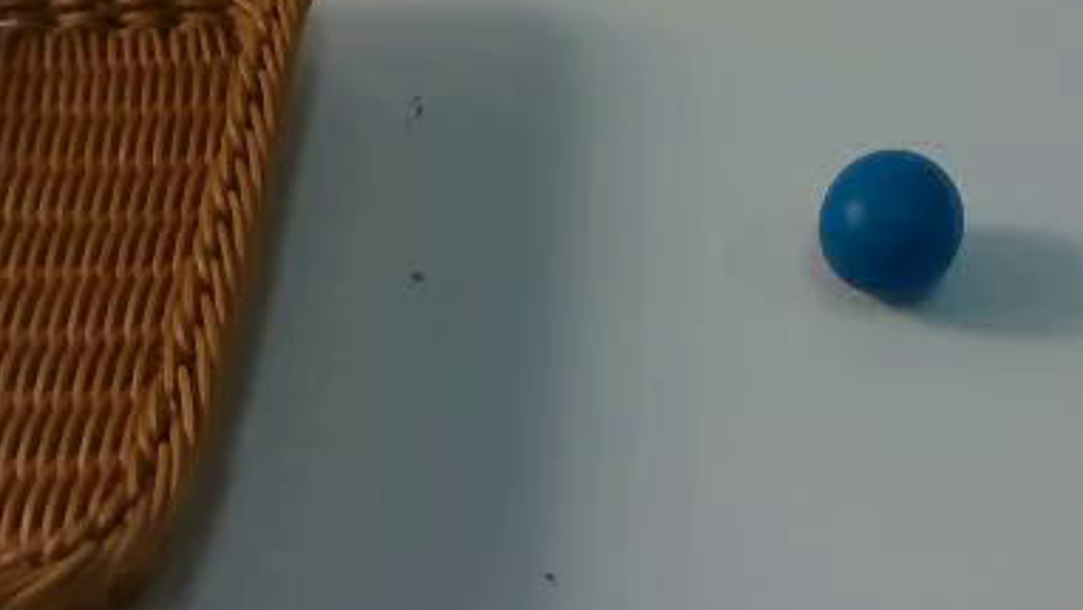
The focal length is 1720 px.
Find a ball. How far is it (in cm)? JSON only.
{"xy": [894, 225], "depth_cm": 48.5}
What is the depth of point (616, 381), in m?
0.487
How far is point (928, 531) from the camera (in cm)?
45.0
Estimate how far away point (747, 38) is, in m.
0.580
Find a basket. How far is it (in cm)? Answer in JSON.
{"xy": [4, 211], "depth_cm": 52.8}
